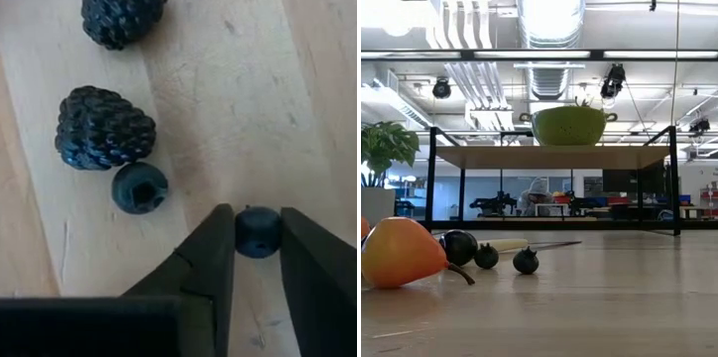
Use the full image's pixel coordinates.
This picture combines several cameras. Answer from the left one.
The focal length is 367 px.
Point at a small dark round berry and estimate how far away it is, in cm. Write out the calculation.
Position in the image: (255, 232)
Opposite edges: (258, 207), (258, 258)
Apparent size = 258 - 207 = 51 px
True size ≈ 1.4 cm
Distance from the camera = focal length * true size / apparent size = 367 * 1.4 / 51 = 10.1 cm
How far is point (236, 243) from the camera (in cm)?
10.3
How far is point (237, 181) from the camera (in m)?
0.11
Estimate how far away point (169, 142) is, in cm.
11.1
